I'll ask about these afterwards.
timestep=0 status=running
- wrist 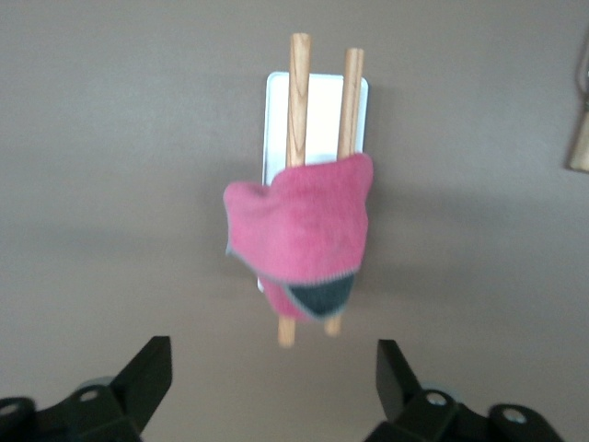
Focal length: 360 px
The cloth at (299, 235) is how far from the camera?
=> 0.269 m
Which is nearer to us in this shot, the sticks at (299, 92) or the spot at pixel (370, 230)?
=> the sticks at (299, 92)
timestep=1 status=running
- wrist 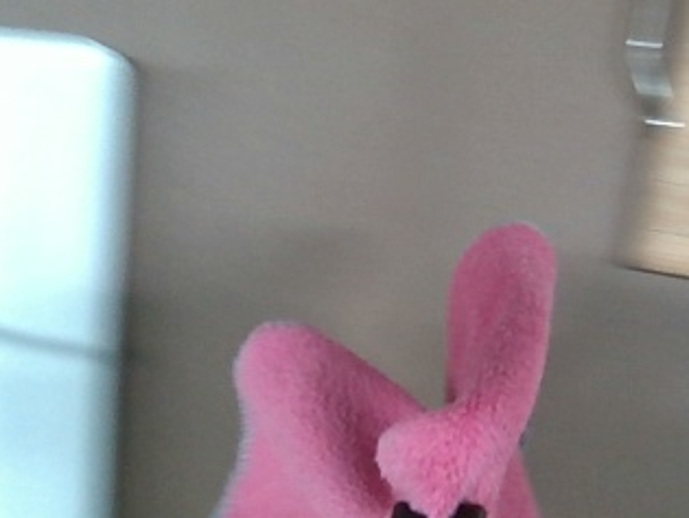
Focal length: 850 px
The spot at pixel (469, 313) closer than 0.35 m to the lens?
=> yes
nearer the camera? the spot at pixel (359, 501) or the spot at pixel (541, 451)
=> the spot at pixel (359, 501)
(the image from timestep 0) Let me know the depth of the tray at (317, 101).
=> 0.376 m
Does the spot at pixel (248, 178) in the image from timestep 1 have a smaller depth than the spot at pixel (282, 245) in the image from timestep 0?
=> no
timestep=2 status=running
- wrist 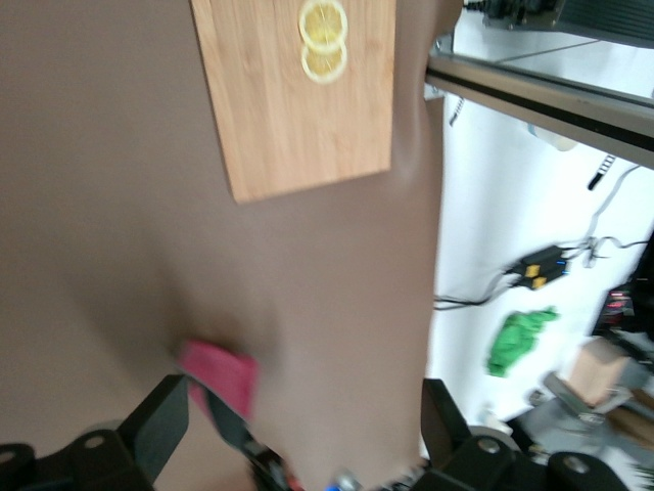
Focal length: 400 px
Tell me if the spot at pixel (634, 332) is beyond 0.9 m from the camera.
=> yes
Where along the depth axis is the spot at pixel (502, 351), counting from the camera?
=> 1.035 m
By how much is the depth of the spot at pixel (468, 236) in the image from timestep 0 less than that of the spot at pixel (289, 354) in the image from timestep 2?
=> 0.342 m
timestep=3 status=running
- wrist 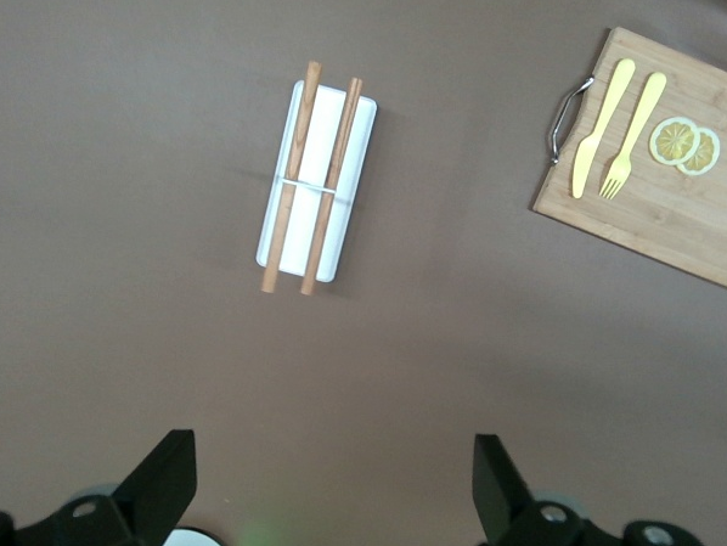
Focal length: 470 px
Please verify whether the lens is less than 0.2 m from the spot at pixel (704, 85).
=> no
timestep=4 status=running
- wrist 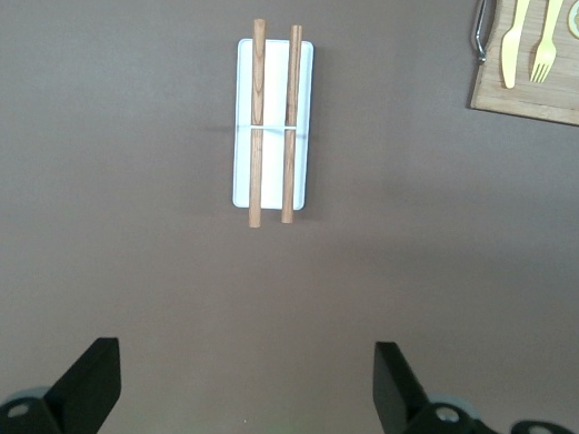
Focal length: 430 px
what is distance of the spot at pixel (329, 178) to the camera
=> 0.643 m
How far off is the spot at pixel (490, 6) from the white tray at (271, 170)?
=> 0.380 m
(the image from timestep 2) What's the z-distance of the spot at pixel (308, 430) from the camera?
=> 0.914 m
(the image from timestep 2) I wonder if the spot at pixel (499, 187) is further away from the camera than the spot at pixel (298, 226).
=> yes
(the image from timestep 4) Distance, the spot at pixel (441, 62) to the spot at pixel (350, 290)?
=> 0.362 m
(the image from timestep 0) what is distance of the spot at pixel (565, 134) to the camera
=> 0.385 m
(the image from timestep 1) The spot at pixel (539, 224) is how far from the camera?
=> 0.381 m
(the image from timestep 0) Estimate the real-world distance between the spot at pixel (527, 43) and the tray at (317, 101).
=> 0.226 m
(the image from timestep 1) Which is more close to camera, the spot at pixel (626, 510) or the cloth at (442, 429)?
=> the cloth at (442, 429)
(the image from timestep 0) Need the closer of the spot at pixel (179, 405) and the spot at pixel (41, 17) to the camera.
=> the spot at pixel (41, 17)
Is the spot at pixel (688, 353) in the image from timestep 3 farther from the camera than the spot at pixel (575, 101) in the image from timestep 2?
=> yes
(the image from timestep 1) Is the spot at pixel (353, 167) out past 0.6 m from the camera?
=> no
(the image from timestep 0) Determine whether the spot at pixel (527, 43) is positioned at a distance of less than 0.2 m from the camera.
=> no
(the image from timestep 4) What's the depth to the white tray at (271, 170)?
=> 0.588 m
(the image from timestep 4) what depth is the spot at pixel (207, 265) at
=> 0.669 m
